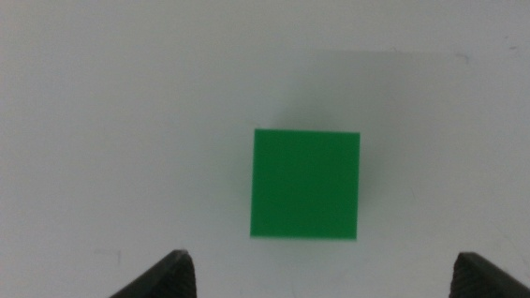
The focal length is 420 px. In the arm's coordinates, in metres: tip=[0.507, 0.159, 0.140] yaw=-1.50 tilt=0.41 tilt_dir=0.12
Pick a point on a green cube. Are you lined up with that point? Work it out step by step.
Green cube: at (306, 184)
Where the gripper would land: (317, 244)
Offset right in the image ≈ -0.005 m
Offset up in the image ≈ 0.028 m
Image right, in the arm's axes = (cos(yaw), sin(yaw)) = (cos(-1.50), sin(-1.50)) = (0.071, -0.997)
Image up, in the arm's axes = (-sin(yaw), cos(yaw)) = (0.997, 0.071)
Move = offset right × image right + offset up × image up = -0.005 × (0.071, -0.997) + 0.028 × (0.997, 0.071) = (0.028, 0.007) m
New position = tip + move = (0.507, 0.159) + (0.028, 0.007) = (0.535, 0.166) m
Distance to move = √(0.028² + 0.007²) = 0.029 m
Lined up (within 0.02 m)? 0.029 ≥ 0.02, so no
